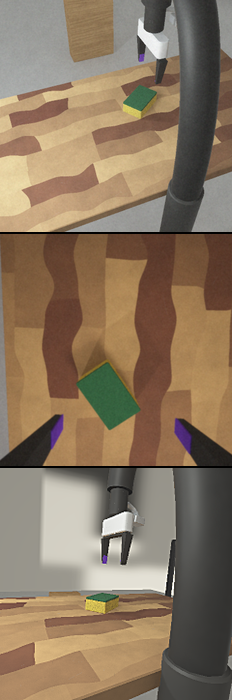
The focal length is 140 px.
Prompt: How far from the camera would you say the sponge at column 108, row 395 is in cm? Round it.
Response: 24 centimeters

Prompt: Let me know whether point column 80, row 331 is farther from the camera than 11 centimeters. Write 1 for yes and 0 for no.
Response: 1

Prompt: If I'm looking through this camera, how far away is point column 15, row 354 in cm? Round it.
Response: 26 centimeters

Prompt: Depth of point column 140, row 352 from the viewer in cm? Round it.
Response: 28 centimeters

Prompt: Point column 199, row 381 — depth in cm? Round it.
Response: 29 centimeters

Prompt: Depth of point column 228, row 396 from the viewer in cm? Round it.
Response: 29 centimeters

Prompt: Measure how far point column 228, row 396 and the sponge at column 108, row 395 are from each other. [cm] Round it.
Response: 24 centimeters

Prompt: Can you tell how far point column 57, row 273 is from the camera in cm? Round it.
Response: 25 centimeters

